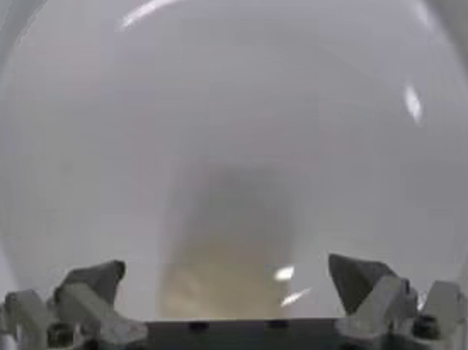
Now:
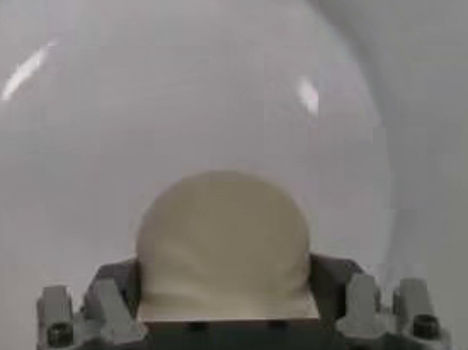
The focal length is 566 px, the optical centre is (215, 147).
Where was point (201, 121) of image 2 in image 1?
[290, 105]
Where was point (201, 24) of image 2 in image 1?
[309, 6]
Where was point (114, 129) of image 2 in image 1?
[202, 98]
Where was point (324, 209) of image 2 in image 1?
[400, 219]
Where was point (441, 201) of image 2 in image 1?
out of view
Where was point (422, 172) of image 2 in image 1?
out of view
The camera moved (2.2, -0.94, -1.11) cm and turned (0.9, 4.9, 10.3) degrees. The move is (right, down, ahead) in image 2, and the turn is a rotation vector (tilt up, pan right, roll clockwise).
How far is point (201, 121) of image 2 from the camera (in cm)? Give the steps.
In image 1: (290, 105)
Lens distortion: small
Corrected for the turn = (290, 105) rotated by (-0.9, -4.9, -10.3) degrees = (234, 106)
Disparity in x = 234 − 201 = 33 px
Pixels from centre = 234 − 215 = 19 px
Depth = (focal length × move right − pixels from centre × move ahead) ÷ disparity = (566 × 2.2 − 19 × (-1.11)) ÷ 33 = (1245.2 − (-21.09)) ÷ 33 = 1266.29 ÷ 33 = 38.4 cm
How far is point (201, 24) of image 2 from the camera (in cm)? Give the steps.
In image 1: (309, 6)
Lens distortion: small
Corrected for the turn = (309, 6) rotated by (-0.9, -4.9, -10.3) degrees = (234, 6)
Disparity in x = 234 − 201 = 33 px
Pixels from centre = 234 − 215 = 19 px
Depth = (focal length × move right − pixels from centre × move ahead) ÷ disparity = (566 × 2.2 − 19 × (-1.11)) ÷ 33 = (1245.2 − (-21.09)) ÷ 33 = 1266.29 ÷ 33 = 38.4 cm
